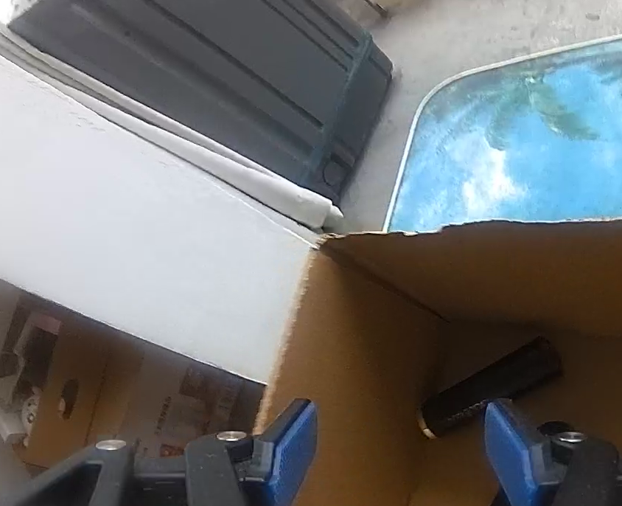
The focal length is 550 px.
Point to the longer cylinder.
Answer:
[491,387]

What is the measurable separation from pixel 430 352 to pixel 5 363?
125.4 cm

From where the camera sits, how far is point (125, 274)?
34.66 inches

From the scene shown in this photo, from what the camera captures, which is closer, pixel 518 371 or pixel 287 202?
pixel 518 371

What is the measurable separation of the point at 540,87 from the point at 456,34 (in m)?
1.041

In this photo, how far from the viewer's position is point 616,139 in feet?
0.952

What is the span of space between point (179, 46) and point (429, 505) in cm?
94.6

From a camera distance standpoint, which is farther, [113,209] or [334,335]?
[113,209]

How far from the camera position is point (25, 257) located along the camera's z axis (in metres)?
0.771

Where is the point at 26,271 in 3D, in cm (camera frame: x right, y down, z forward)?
(-43.9, 2.0, 77.2)

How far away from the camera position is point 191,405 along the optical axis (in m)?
1.179

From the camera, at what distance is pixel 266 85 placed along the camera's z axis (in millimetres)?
1112

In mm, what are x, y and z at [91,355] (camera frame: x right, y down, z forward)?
(-434, 190, 1013)

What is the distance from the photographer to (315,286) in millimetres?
251

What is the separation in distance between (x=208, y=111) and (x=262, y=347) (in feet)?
1.519

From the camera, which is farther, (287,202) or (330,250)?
(287,202)

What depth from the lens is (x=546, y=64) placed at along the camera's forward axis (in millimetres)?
357

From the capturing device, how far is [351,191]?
1.247 m
